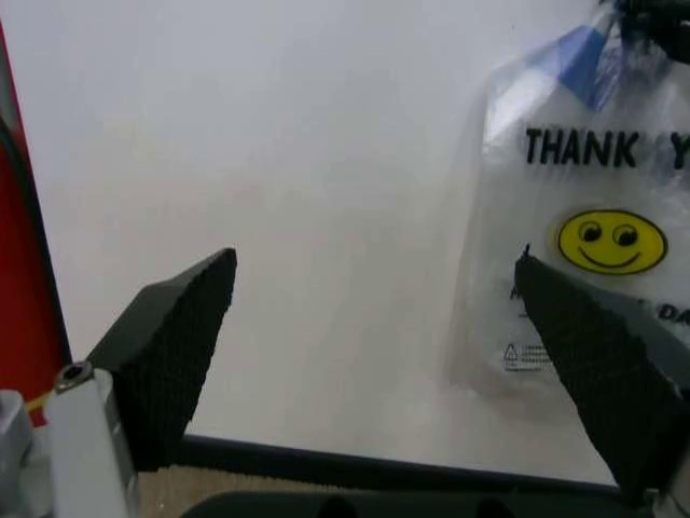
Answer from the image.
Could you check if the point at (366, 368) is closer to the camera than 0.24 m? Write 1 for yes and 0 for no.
0
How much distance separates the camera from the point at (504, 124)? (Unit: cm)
about 44.4 cm
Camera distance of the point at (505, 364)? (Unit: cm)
about 53.9 cm
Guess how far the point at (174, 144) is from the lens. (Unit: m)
about 0.510 m
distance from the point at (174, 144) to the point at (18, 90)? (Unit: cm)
about 22.7 cm
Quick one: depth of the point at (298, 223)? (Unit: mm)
about 531 mm
